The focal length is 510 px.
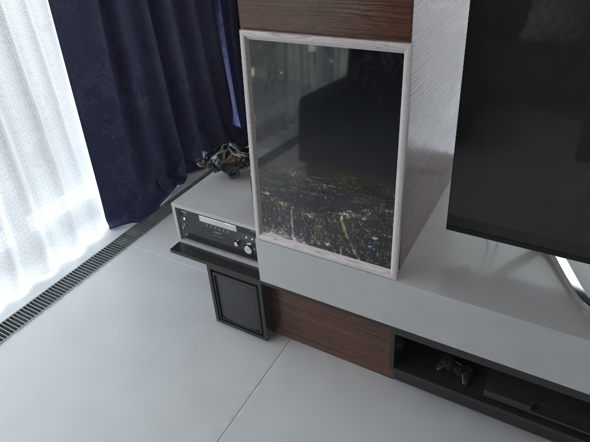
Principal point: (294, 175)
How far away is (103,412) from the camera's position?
177cm

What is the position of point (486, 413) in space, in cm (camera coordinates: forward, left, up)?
(166, -62, -78)

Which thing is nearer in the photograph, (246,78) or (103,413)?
(246,78)

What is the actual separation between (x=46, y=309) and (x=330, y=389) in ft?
4.27

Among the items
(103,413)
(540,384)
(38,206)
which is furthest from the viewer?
(38,206)

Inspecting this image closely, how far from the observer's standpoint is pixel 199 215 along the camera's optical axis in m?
1.95

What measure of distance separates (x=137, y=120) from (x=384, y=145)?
5.84 ft

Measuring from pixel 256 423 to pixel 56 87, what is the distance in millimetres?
1694

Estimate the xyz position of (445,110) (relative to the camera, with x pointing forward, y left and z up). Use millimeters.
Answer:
(1684, -499, 217)

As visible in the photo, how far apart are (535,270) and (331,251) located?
2.01ft

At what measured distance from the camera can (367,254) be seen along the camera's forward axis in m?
1.55

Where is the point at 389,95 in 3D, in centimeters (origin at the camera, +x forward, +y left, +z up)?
(130, -24, 20)

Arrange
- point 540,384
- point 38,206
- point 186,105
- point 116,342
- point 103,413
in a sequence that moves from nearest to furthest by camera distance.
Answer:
point 540,384, point 103,413, point 116,342, point 38,206, point 186,105

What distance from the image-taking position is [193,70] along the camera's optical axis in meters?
3.07

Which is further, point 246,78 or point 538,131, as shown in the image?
point 246,78

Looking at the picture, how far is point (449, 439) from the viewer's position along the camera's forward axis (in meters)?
1.61

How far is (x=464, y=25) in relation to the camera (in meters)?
1.67

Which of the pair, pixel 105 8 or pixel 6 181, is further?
pixel 105 8

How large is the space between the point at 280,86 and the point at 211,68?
191cm

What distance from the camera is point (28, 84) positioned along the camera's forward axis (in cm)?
214

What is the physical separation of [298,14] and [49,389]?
5.25 feet

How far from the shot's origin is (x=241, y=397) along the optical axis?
5.86 ft

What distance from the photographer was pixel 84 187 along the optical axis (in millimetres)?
2554
